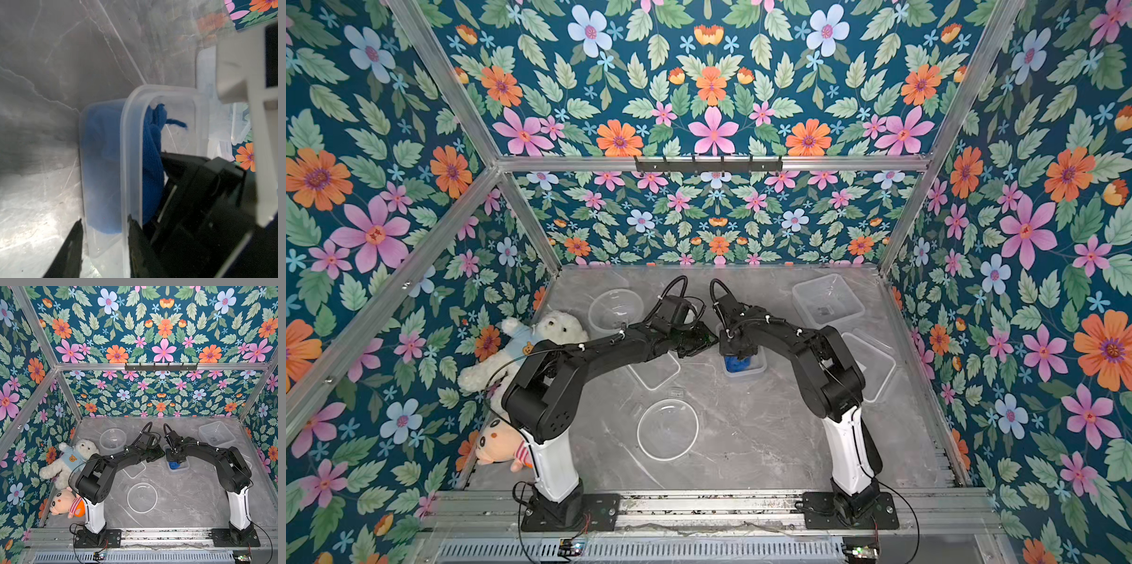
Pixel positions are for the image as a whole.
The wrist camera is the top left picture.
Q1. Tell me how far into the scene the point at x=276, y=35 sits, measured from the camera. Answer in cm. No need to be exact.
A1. 7 cm

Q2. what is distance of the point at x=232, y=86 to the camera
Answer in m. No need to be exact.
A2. 0.08 m

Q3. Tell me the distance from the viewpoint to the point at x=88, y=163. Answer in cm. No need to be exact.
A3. 13 cm

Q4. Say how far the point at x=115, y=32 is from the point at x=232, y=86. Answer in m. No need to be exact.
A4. 0.13 m

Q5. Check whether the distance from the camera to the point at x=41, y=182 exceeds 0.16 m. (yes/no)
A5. no

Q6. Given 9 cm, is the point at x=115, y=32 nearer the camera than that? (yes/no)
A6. no

